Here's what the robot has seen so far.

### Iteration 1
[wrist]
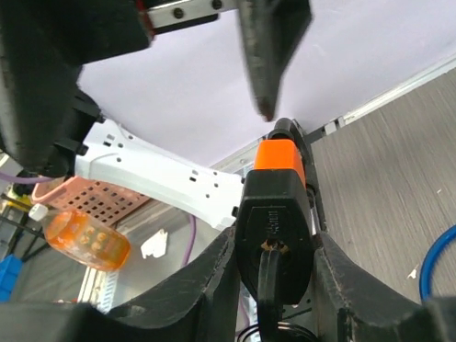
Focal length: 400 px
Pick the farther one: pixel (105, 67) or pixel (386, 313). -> pixel (105, 67)
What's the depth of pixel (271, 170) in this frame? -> 0.126 meters

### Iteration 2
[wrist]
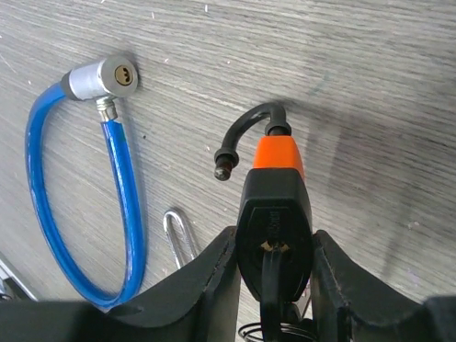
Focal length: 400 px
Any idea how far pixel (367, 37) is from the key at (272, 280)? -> 0.095 meters

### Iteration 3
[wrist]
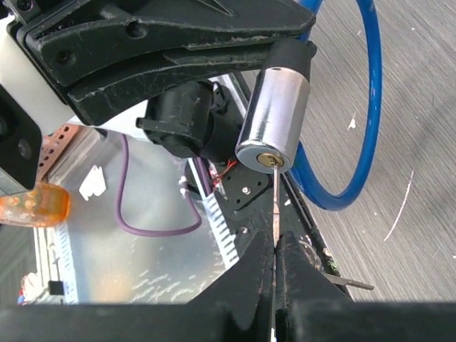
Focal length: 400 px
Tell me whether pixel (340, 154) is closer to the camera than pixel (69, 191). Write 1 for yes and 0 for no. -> 1
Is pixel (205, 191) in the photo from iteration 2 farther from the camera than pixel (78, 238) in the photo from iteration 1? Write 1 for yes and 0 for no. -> 0
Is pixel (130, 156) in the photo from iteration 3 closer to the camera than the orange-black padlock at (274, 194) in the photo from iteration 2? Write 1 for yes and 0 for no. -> 0
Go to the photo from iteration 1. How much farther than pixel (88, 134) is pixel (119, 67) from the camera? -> 0.270 meters
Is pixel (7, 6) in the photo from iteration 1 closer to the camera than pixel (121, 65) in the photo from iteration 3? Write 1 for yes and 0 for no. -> 1
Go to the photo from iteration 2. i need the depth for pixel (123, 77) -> 0.245 meters
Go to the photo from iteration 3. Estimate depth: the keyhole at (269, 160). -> 0.163 meters
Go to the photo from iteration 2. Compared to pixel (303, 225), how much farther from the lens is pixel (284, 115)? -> 0.049 meters
